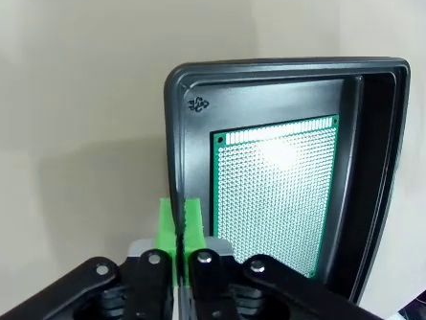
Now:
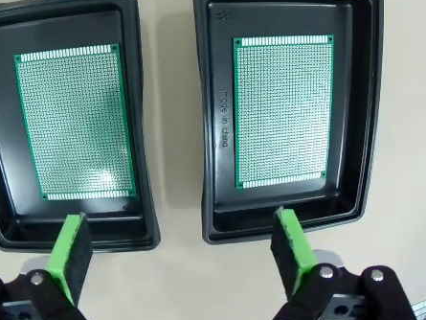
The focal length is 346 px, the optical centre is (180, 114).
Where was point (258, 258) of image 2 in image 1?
out of view
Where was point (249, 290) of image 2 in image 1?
out of view
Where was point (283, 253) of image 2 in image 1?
on the gripper
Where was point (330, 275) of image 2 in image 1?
on the gripper
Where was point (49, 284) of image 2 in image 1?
on the gripper
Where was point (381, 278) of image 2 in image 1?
on the gripper
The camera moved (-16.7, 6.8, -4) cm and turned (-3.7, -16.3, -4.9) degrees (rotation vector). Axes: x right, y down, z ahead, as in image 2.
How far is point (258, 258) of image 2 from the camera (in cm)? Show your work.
Same point in image 1: out of view, so can't triangulate
Estimated depth ~ 30.1 cm
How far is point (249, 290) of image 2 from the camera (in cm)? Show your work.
Same point in image 1: out of view, so can't triangulate
Estimated depth ~ 31.3 cm
